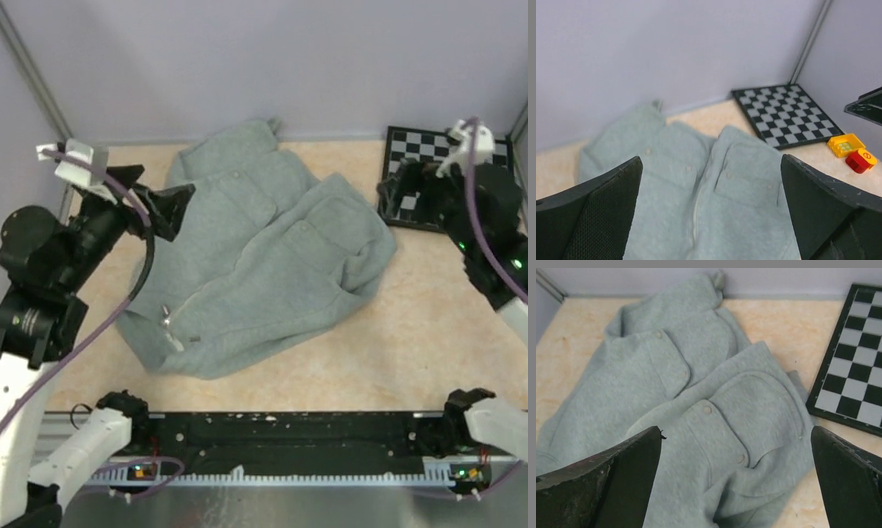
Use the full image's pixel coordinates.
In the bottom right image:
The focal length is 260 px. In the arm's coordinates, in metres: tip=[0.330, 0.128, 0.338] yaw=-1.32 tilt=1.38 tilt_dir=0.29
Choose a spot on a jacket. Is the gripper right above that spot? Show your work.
Jacket: at (686, 398)
Going straight down, the gripper lands at: (779, 497)
Error right in the image ≈ -0.161 m
Error up in the image ≈ 0.180 m
Image right, in the arm's axes = (cos(yaw), sin(yaw)) = (cos(-1.32), sin(-1.32)) = (0.248, -0.969)
Image up, in the arm's axes = (-sin(yaw), cos(yaw)) = (0.969, 0.248)
Move = error right * image right + error up * image up = -0.161 * (0.248, -0.969) + 0.180 * (0.969, 0.248) = (0.134, 0.201) m
New position = tip + move = (0.330, 0.128) + (0.134, 0.201) = (0.464, 0.329) m
Distance to move = sqrt(0.134^2 + 0.201^2) = 0.242 m
Lined up (within 0.02 m)? 0.242 >= 0.02, so no
